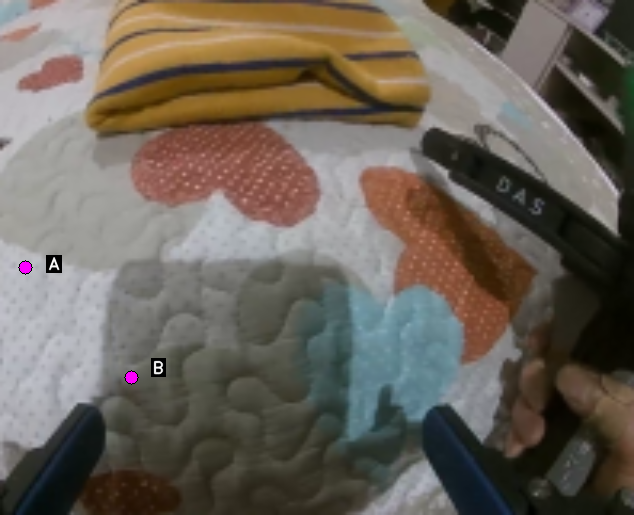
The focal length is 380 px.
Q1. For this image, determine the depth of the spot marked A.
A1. approx. 4.6 in

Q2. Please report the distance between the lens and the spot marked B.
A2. approx. 4.4 in

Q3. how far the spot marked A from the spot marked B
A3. approx. 2.6 in

